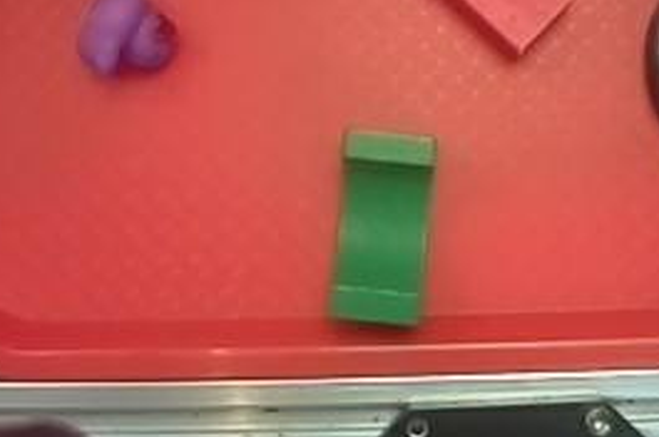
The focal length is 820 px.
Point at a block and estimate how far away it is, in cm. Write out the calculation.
Pixel: (384, 229)
Edges: (373, 325), (393, 134)
Span in pixels = √((393 − 373)² + (325 − 134)²) = 192 px
Real span ≈ 6.1 cm
Depth = focal length × real span / span in pixels = 820 × 6.1 / 192 = 26.1 cm
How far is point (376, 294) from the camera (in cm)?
26.3
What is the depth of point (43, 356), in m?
0.272
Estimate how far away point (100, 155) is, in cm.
28.9
